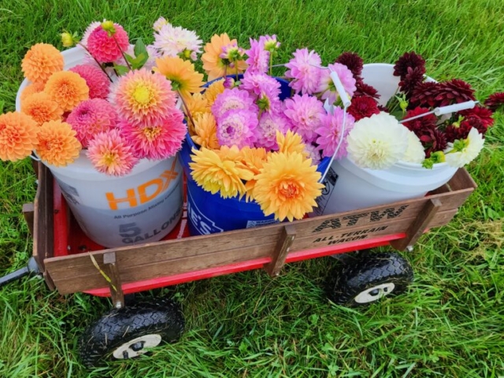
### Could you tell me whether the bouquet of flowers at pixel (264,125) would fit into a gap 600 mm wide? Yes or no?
yes

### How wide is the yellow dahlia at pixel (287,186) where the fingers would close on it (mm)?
About 116 mm, judging by the image.

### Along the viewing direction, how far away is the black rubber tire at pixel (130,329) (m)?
The black rubber tire at pixel (130,329) sits about 1.386 m away.

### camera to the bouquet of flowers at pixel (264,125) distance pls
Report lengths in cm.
About 128.4 cm.

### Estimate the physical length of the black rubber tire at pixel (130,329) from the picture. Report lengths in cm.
22.1 cm, roughly.

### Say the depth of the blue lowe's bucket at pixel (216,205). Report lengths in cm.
About 129.6 cm.

